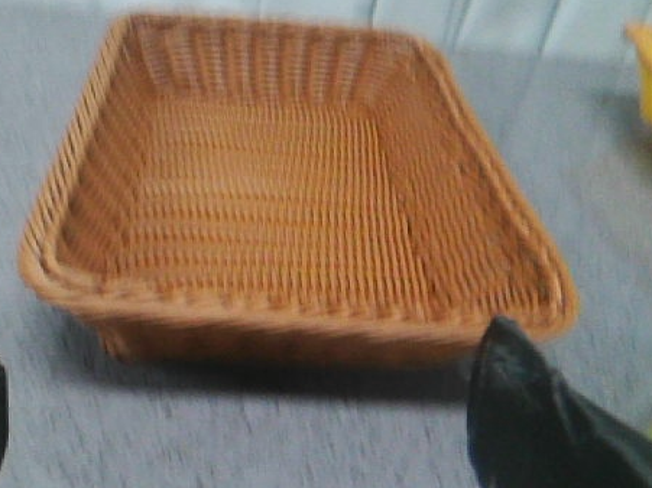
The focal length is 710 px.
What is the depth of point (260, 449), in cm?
30.4
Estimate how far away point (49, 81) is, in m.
0.559
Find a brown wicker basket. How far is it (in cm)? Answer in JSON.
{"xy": [286, 192], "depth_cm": 45.0}
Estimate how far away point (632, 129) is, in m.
0.608
